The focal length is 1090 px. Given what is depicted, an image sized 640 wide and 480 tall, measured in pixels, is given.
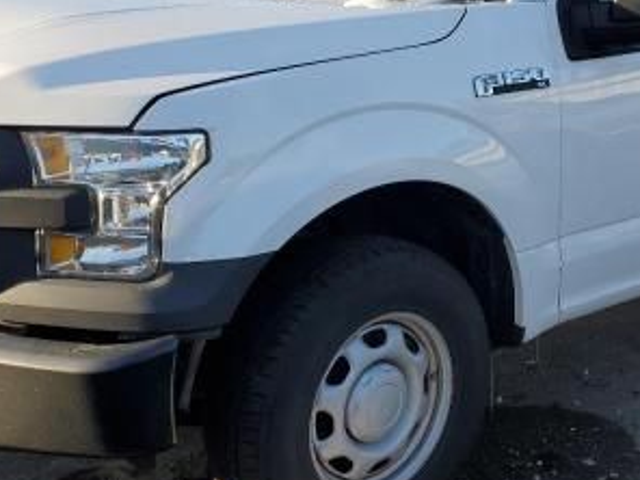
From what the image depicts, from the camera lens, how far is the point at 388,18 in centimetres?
284

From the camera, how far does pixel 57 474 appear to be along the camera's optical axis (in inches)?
141

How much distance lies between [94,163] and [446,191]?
100 cm

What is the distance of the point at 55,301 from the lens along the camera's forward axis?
250 cm

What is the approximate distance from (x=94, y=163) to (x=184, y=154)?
0.66 feet

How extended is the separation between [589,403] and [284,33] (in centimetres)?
206

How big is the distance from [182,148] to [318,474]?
93cm

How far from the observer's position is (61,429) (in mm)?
2499

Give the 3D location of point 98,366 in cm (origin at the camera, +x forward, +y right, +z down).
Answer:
(242, -48, 27)

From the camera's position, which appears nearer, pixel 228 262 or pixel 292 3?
pixel 228 262

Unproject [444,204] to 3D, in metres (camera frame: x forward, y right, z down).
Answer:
(3.12, 0.36, -0.10)

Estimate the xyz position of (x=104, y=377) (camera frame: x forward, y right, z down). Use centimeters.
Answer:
(242, -46, 29)

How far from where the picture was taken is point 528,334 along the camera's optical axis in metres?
3.29

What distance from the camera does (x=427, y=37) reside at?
2.88 m

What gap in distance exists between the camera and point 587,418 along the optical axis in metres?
3.89

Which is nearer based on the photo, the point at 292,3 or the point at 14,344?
the point at 14,344

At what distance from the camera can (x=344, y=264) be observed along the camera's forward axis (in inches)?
108

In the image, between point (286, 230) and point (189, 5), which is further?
point (189, 5)

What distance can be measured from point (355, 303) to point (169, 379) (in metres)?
0.52

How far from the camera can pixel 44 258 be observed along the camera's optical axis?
8.31ft

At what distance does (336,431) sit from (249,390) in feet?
1.19
